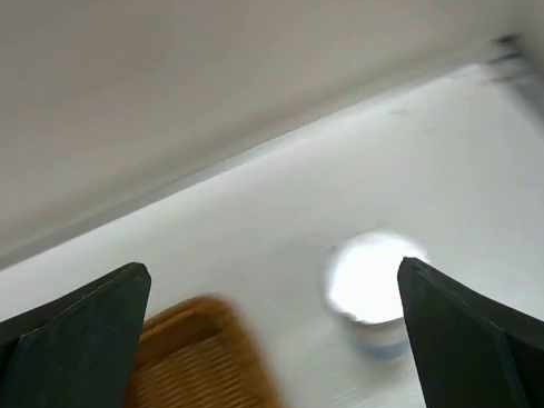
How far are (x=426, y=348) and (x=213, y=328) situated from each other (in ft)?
1.002

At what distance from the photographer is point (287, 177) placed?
48.6 cm

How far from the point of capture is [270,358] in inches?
15.46

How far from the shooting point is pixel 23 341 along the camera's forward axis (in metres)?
0.083

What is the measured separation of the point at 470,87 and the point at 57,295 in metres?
0.516

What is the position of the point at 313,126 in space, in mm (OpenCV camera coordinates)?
(48, -91, 515)

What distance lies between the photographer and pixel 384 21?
43.9 cm

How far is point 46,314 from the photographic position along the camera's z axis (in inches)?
3.87

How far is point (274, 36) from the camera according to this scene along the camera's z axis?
41.9cm

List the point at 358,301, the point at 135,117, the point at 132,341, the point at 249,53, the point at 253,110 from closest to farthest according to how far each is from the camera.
the point at 132,341 → the point at 358,301 → the point at 249,53 → the point at 135,117 → the point at 253,110

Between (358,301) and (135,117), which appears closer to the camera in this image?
(358,301)

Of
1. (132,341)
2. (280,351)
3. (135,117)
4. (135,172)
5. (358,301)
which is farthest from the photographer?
(135,172)

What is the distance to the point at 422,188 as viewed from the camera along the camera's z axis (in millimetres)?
436

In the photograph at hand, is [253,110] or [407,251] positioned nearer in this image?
[407,251]

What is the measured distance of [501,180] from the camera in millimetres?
417

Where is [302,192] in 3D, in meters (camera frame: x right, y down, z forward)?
(0.032, -0.012, 0.471)

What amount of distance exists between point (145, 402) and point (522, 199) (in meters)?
0.386

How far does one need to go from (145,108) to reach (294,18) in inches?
6.83

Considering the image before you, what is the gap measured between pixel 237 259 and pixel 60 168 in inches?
8.83

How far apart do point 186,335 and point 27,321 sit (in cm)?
31.2

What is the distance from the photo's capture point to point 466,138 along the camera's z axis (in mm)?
451

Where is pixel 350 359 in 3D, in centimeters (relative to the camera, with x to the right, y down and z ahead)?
(6.8, 13.5, 37.4)

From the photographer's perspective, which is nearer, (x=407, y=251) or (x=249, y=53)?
(x=407, y=251)
